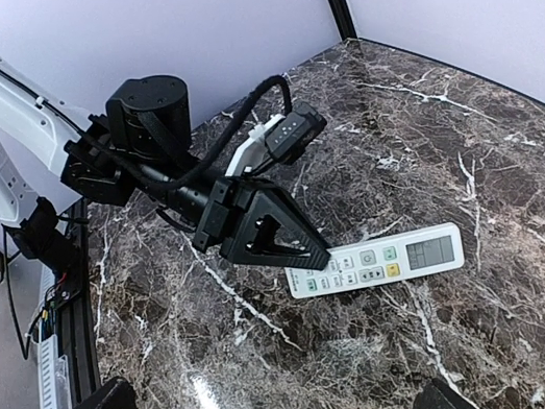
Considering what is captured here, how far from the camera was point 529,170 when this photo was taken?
34.3 centimetres

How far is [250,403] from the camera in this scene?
0.298 meters

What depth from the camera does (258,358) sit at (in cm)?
32.8

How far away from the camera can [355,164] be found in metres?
0.462

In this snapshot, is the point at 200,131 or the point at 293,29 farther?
the point at 293,29

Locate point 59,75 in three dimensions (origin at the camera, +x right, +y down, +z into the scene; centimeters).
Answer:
(-42.0, -25.9, 59.2)

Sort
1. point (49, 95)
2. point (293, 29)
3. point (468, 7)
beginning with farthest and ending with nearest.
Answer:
point (293, 29) > point (468, 7) > point (49, 95)

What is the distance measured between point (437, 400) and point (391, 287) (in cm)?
25.8

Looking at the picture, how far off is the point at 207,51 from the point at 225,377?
0.637 metres

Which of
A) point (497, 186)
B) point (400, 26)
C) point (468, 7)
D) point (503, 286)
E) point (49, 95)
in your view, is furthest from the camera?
point (400, 26)

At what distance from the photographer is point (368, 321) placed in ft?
1.021

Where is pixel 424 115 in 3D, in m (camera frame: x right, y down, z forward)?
(0.220, -0.131, 0.477)

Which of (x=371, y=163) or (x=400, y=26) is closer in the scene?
(x=371, y=163)

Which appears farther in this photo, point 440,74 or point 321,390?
point 440,74

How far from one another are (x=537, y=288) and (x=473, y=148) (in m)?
0.203

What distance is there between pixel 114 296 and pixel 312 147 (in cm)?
36.3

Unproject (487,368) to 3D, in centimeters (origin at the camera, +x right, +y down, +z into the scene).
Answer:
(17.7, 13.3, 23.5)

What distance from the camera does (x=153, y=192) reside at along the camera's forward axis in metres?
0.325

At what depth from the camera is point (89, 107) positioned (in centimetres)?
65.0

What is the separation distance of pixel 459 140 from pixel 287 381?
0.358 meters

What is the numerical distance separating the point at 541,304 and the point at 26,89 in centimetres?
53.3

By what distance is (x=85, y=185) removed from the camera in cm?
32.6

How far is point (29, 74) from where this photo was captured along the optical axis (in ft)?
1.835
